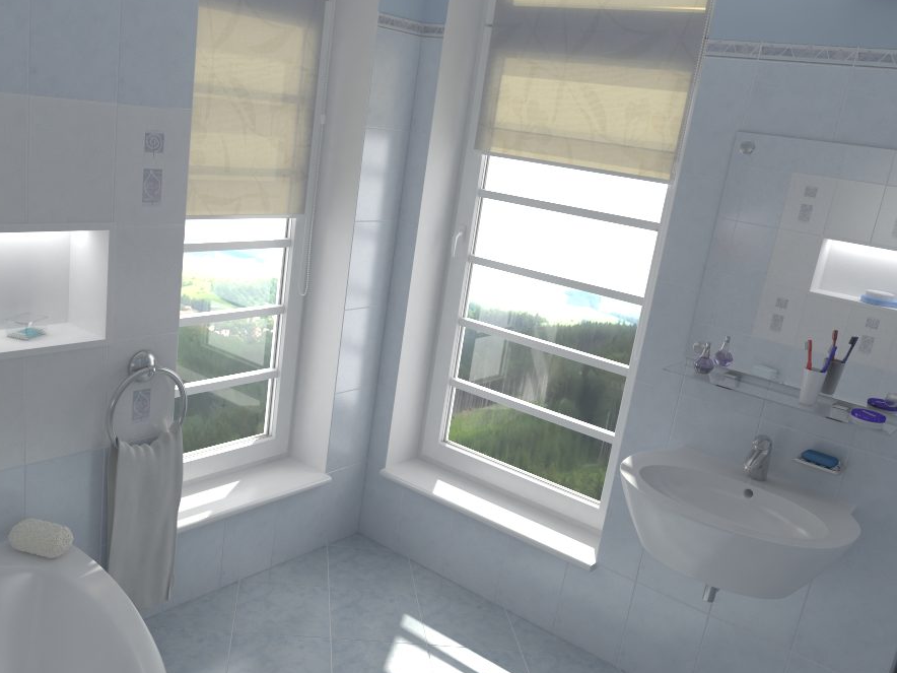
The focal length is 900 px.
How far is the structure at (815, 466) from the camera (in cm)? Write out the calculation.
Endpoints: (793, 461), (842, 469)
Real size ≈ 14.1 cm
Apparent size = √((842 − 793)² + (469 − 461)²) = 50 px
Depth = focal length × real size / apparent size = 900 × 14.1 / 50 = 253.8 cm
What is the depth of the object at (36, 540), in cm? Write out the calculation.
Endpoints: (11, 529), (71, 545)
Real size ≈ 17.4 cm
Apparent size = √((71 − 11)² + (545 − 529)²) = 62 px
Depth = focal length × real size / apparent size = 900 × 17.4 / 62 = 252.6 cm
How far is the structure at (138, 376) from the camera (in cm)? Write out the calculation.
Endpoints: (148, 351), (115, 448)
Real size ≈ 31.3 cm
Apparent size = √((148 − 115)² + (448 − 351)²) = 102 px
Depth = focal length × real size / apparent size = 900 × 31.3 / 102 = 276.2 cm
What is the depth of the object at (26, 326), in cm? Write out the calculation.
Endpoints: (5, 326), (47, 326)
Real size ≈ 11.6 cm
Apparent size = 47 − 5 = 42 px
Depth = focal length × real size / apparent size = 900 × 11.6 / 42 = 248.6 cm
